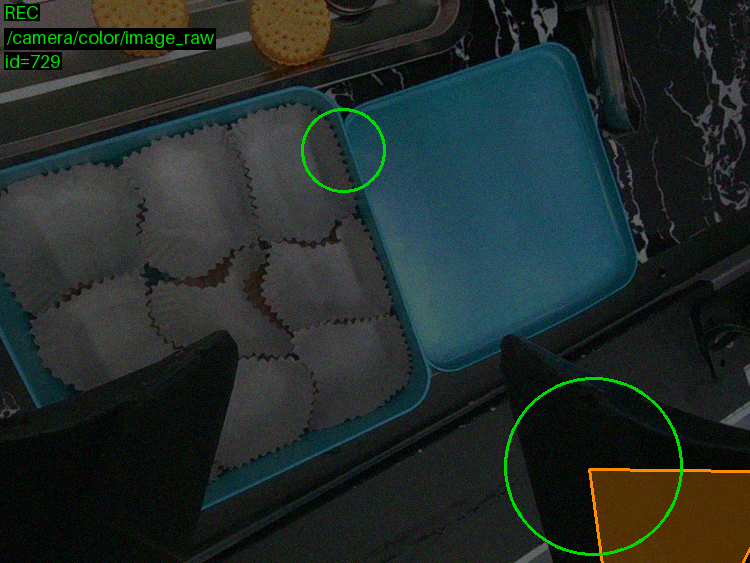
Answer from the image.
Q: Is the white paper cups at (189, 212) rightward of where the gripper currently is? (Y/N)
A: N
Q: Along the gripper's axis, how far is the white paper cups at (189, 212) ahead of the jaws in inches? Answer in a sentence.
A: The white paper cups at (189, 212) are 4.6in ahead.
